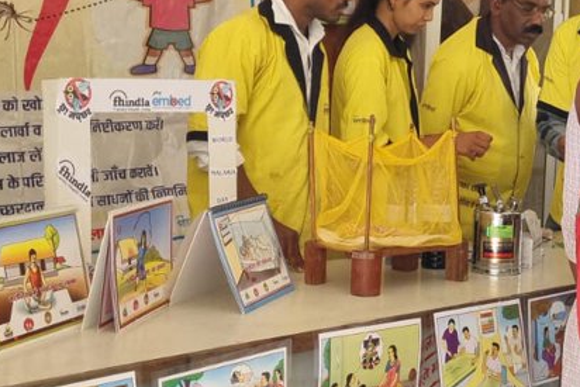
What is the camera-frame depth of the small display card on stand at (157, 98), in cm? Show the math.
Edges: (43, 161), (239, 161)
Physical span across the view: about 35.9 cm
Apparent span = 239 - 43 = 196 px
Focal length: about 1130 px
Depth = focal length * physical span / apparent span = 1130 * 35.9 / 196 = 207.0 cm
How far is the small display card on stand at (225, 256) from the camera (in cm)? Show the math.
Edges: (173, 285), (295, 285)
Physical span across the view: about 23.8 cm
Apparent span = 295 - 173 = 122 px
Depth = focal length * physical span / apparent span = 1130 * 23.8 / 122 = 220.4 cm
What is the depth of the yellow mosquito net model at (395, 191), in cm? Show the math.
Edges: (311, 191), (458, 192)
Physical span across the view: about 30.5 cm
Apparent span = sqrt((458 - 311)^2 + (192 - 191)^2) = 147 px
Depth = focal length * physical span / apparent span = 1130 * 30.5 / 147 = 234.5 cm
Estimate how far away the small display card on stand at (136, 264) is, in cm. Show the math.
Edges: (139, 204), (120, 329)
Physical span across the view: about 22.7 cm
Apparent span = sqrt((139 - 120)^2 + (329 - 204)^2) = 126 px
Depth = focal length * physical span / apparent span = 1130 * 22.7 / 126 = 203.6 cm
